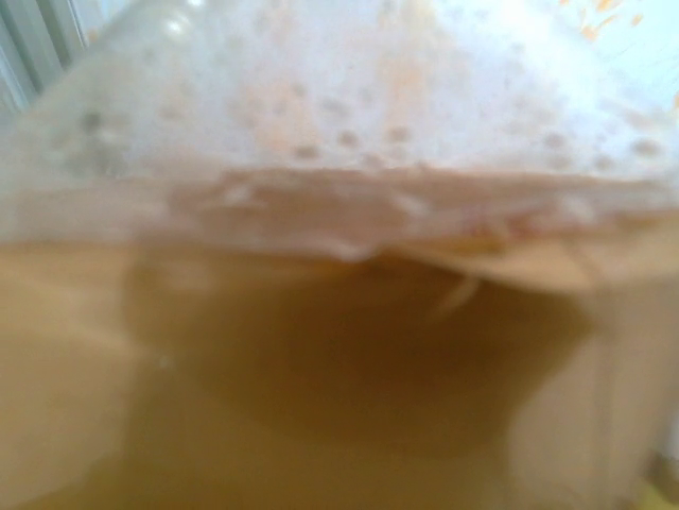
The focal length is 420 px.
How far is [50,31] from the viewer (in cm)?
24.3

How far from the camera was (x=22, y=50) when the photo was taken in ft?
0.797

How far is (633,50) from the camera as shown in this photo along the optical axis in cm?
17.9

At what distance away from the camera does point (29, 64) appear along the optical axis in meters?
0.250

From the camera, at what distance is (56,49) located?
251 mm

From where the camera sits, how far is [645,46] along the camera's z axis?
0.580 feet

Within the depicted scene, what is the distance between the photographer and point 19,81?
0.256m

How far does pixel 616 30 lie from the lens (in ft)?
0.576
